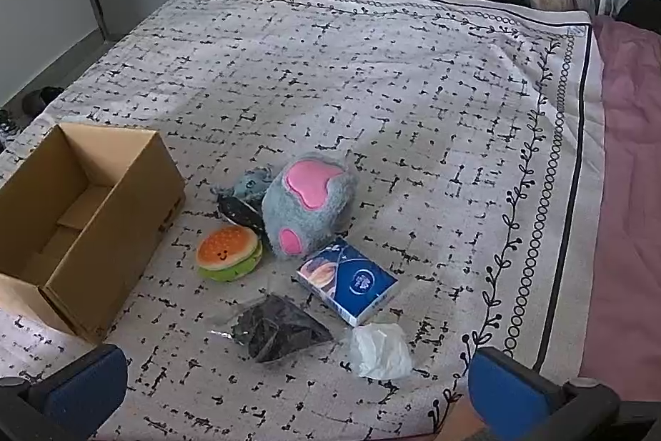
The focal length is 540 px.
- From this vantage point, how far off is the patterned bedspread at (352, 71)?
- Roughly 27.3 inches.
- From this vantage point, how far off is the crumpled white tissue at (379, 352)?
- Roughly 15.1 inches.
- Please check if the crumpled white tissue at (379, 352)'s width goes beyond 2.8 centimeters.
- Yes.
